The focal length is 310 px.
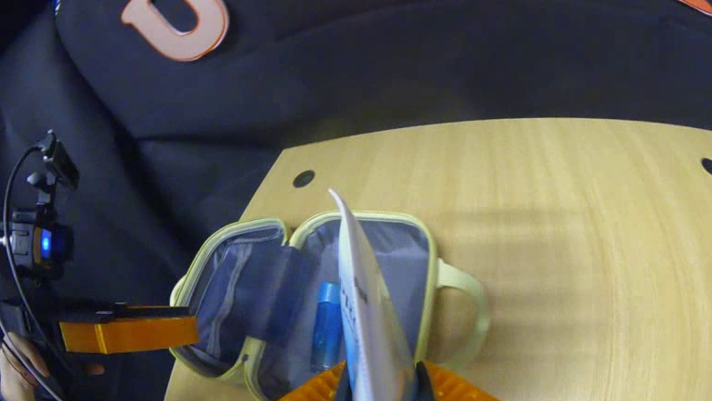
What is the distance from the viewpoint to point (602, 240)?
303 millimetres

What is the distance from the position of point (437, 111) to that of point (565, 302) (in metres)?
0.444

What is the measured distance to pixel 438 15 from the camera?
348 millimetres

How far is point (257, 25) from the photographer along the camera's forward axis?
16.05 inches

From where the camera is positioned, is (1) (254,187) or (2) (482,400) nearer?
(2) (482,400)

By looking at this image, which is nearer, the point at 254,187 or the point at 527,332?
the point at 527,332

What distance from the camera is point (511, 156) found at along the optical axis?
470 mm

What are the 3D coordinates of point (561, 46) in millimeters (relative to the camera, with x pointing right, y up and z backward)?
(305, 290, -322)

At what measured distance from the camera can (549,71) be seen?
1.234 ft

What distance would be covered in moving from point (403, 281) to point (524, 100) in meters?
0.419

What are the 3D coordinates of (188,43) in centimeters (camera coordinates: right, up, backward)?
(-32.7, 36.0, -43.4)

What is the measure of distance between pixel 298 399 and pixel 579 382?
321 millimetres

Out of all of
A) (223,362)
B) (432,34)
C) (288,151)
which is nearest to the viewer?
(223,362)

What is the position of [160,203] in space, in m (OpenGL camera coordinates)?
(-0.591, 0.010, -0.761)

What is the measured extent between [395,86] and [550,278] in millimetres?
435

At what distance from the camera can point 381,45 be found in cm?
42.4

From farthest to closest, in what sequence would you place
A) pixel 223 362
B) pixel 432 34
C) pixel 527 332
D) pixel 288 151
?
pixel 288 151, pixel 432 34, pixel 223 362, pixel 527 332

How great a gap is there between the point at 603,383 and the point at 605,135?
19.17 inches

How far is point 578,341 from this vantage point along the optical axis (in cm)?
23.6

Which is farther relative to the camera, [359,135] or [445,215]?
[359,135]

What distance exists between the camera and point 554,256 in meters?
0.324

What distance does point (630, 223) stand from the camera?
0.966 ft

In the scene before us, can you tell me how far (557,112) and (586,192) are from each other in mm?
197
